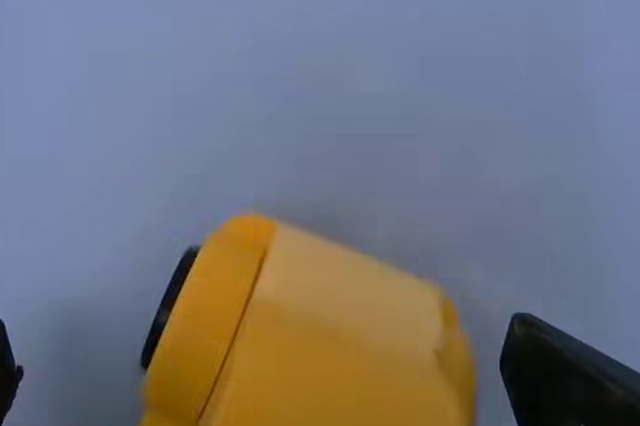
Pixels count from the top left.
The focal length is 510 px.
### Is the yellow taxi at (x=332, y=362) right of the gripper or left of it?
Right

